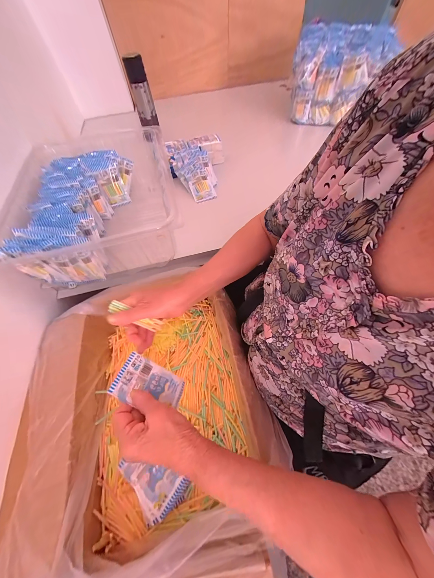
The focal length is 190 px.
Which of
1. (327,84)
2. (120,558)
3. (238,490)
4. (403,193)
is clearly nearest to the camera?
(403,193)

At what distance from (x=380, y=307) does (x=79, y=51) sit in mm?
1063

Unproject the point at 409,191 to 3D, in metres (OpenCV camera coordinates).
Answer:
(0.142, -0.072, 0.141)

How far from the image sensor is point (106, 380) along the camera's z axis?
16.12 inches

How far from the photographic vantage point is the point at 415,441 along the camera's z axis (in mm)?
149

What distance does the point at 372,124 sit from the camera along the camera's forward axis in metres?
0.173

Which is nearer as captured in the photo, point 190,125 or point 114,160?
point 114,160

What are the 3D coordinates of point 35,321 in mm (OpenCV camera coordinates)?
(-476, 84, 502)

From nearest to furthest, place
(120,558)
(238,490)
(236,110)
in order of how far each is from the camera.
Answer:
(238,490)
(120,558)
(236,110)

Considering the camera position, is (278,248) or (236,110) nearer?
(278,248)

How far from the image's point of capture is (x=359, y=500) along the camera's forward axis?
189mm

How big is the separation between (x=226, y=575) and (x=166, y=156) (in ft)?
2.834

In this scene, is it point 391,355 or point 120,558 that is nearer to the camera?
point 391,355

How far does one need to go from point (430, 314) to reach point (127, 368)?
0.334 m

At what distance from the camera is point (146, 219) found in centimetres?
54.0

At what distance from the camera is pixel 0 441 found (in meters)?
0.419

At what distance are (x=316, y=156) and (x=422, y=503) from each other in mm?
355

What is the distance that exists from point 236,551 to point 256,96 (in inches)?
66.83

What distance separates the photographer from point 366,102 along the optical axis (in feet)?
0.585

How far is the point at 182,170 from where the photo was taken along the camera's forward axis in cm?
58.8

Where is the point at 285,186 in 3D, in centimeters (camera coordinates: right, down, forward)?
(30.1, -45.3, 85.0)

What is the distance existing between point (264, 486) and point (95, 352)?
13.75 inches

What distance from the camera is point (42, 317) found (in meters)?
0.509
